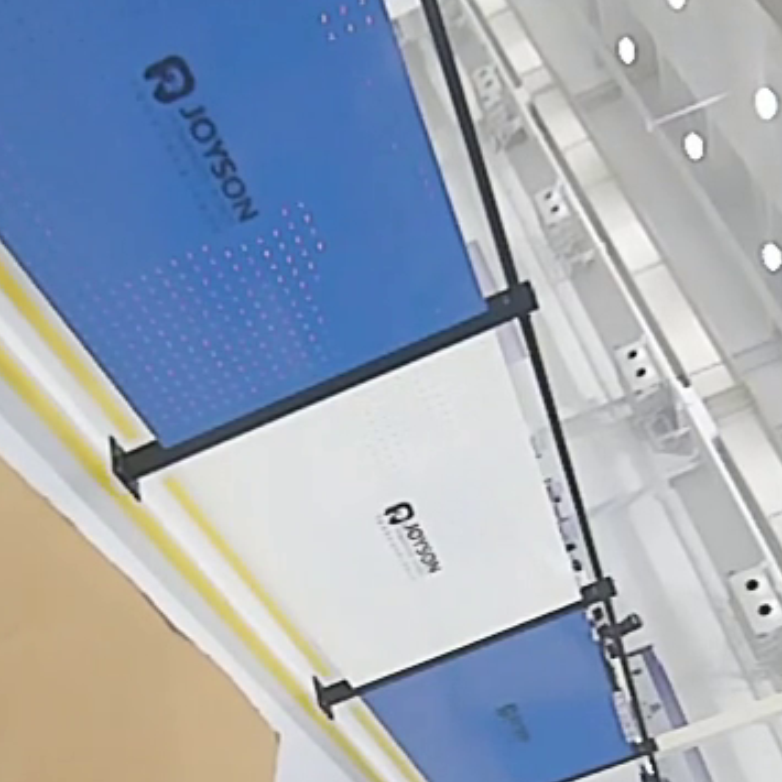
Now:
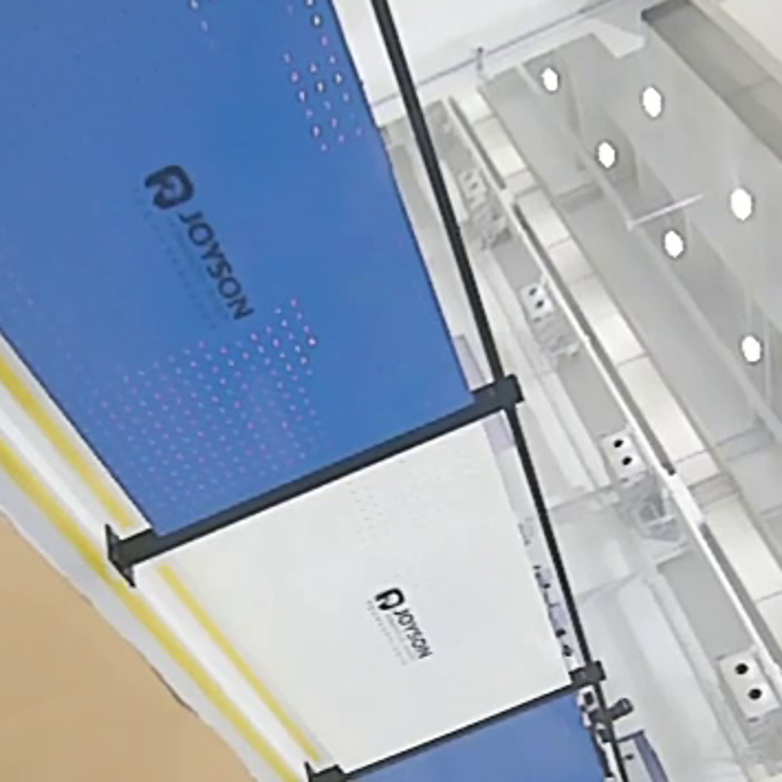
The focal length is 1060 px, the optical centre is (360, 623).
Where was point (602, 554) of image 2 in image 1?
[614, 467]
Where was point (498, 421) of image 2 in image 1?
[512, 331]
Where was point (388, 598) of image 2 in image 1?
[397, 512]
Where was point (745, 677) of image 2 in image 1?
[755, 593]
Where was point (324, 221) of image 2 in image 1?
[333, 117]
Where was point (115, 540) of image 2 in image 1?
[119, 452]
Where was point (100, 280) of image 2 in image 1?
[99, 181]
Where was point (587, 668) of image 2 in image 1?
[596, 584]
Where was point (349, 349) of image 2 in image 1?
[358, 254]
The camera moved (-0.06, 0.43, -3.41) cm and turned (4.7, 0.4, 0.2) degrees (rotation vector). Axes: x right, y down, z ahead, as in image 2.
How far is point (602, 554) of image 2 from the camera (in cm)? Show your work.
In image 1: (614, 467)
Lens distortion: small
Corrected for the turn = (614, 467) rotated by (-4.7, -0.4, -0.2) degrees = (604, 554)
Parallax in x = 604 − 602 = 2 px, too small to triangulate
Depth by eye ≈ 804.4 cm
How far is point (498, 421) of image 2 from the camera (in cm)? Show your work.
In image 1: (512, 331)
Lens distortion: small
Corrected for the turn = (512, 331) rotated by (-4.7, -0.4, -0.2) degrees = (501, 422)
Parallax in x = 501 − 498 = 3 px, too small to triangulate
Depth by eye ≈ 271.0 cm
